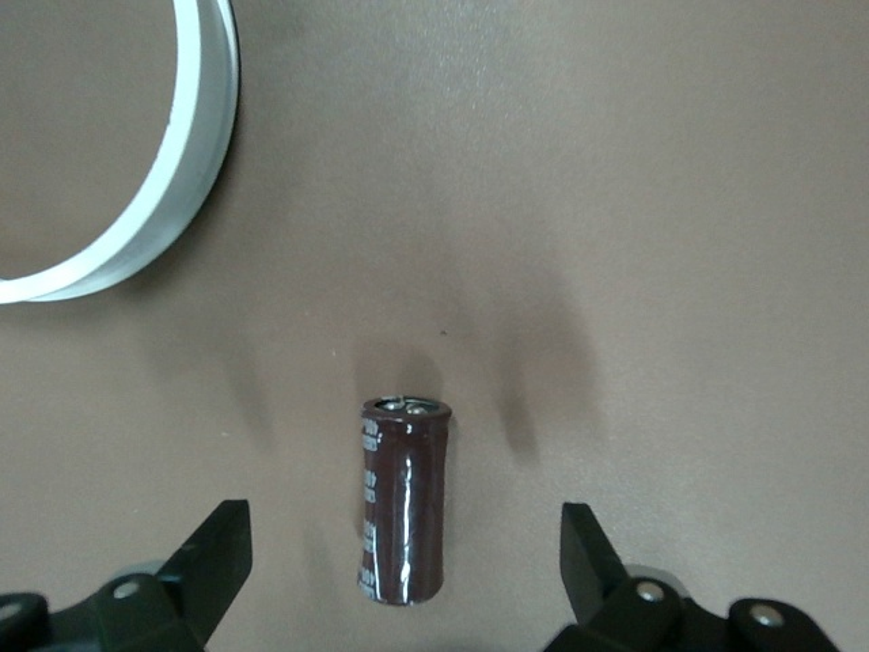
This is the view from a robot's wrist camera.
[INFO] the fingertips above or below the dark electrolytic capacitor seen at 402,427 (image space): below
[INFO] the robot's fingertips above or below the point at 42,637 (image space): above
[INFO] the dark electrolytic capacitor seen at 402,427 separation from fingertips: 33 millimeters
